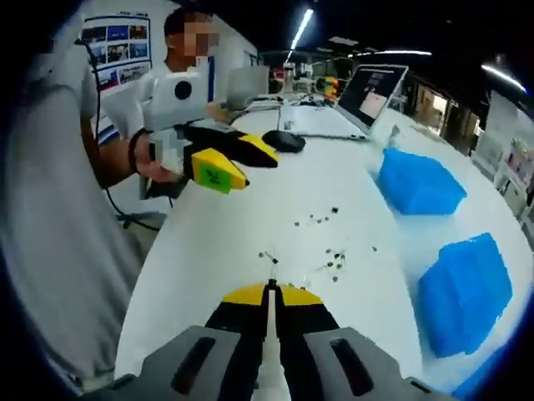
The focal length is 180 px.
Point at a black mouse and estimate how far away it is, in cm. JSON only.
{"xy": [286, 142], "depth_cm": 34.5}
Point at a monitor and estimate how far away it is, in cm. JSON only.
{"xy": [373, 83], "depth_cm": 39.6}
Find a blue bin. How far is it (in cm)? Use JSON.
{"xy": [414, 183], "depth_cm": 18.3}
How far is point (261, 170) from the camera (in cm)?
30.6
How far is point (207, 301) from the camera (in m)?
0.140
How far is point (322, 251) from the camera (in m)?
0.180
